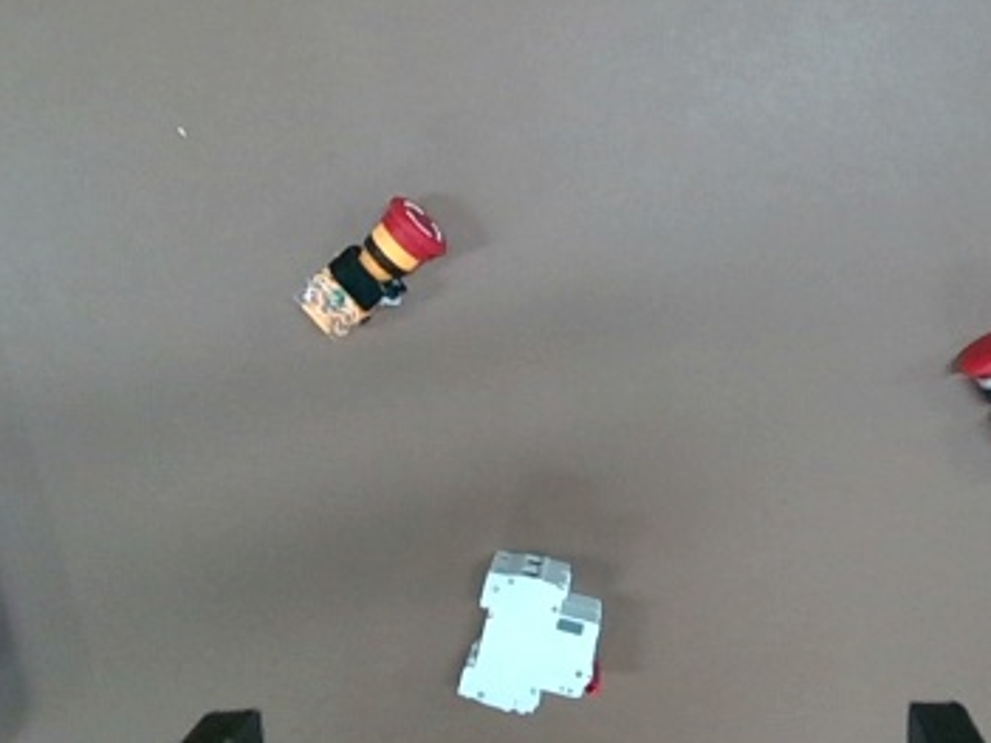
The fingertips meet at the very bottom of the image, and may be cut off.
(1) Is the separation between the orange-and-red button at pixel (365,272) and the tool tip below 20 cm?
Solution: no
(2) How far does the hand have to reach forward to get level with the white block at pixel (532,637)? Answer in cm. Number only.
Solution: 40.8
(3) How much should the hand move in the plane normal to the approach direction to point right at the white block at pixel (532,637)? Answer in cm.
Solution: 5.3 left, then 15.3 down
